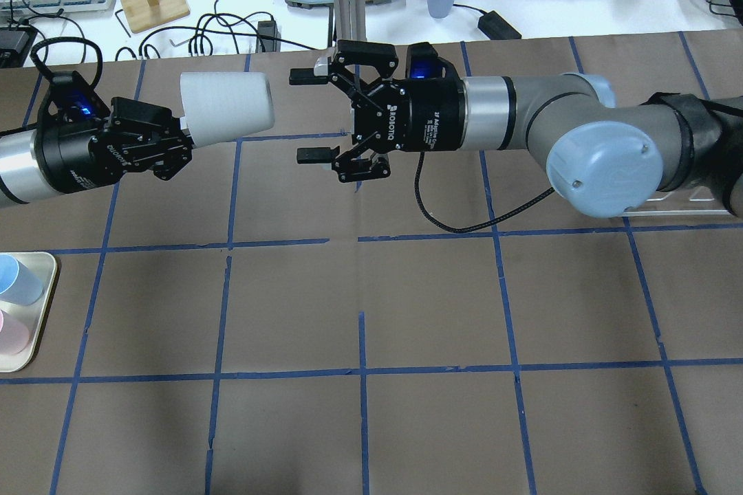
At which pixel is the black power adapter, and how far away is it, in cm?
(496, 27), 115.3 cm
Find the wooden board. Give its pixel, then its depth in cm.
(141, 15), 126.2 cm
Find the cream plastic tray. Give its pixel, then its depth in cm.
(44, 265), 89.6 cm
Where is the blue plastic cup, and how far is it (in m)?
(1, 276), 0.849 m
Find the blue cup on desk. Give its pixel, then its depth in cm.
(438, 9), 118.7 cm
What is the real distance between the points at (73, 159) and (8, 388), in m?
0.528
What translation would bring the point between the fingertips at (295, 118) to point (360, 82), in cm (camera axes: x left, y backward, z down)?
-6.8, 1.3, -3.3
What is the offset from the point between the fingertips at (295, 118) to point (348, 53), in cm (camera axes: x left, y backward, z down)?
-5.6, 5.9, -4.5
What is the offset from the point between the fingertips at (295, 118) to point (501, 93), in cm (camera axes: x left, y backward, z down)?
-20.6, 3.2, -1.6
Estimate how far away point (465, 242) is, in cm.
86.8
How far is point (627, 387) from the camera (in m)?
0.751
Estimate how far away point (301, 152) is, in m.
0.535
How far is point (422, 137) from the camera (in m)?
0.483
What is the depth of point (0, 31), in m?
1.246
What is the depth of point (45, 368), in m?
0.819
